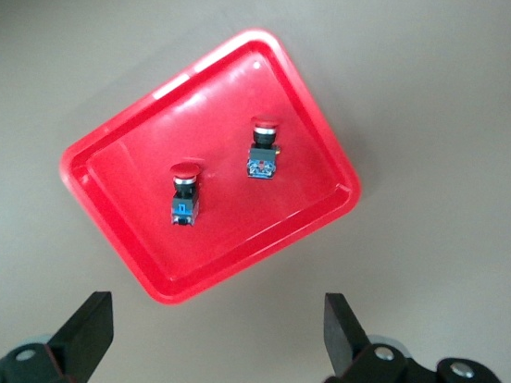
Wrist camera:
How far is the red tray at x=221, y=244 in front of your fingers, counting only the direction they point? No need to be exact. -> 34 cm.
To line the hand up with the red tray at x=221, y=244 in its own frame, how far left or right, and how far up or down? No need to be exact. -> 2 cm to the left, 8 cm down.
